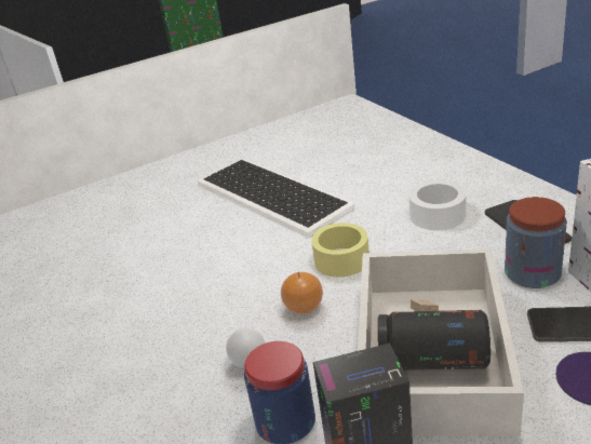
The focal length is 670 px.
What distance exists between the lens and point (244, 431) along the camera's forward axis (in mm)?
889

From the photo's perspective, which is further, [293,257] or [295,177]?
[295,177]

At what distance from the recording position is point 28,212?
1.50 m

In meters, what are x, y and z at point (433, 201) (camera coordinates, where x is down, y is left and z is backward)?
(-0.040, -0.271, -1.302)

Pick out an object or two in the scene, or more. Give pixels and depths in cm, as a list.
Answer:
- box (366, 416): 70.2 cm
- jar (535, 242): 100.6 cm
- keyboard (277, 197): 138.0 cm

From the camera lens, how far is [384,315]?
3.054 feet

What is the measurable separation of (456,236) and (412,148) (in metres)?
0.37

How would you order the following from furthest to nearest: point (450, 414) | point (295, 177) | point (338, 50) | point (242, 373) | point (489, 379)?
point (338, 50) > point (295, 177) > point (242, 373) > point (489, 379) > point (450, 414)

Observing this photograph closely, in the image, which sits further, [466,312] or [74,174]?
[74,174]

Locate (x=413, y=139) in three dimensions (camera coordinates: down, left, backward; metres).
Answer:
(-0.193, -0.276, -1.564)

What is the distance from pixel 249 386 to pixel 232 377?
15.7cm

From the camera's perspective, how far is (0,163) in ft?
4.80

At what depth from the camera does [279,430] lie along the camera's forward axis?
84.1cm

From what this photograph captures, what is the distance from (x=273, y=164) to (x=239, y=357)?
0.67 m

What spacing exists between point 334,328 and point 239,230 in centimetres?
36.2

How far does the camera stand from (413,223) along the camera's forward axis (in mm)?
1262

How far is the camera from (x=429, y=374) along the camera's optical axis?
0.93 meters

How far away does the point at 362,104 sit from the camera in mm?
1784
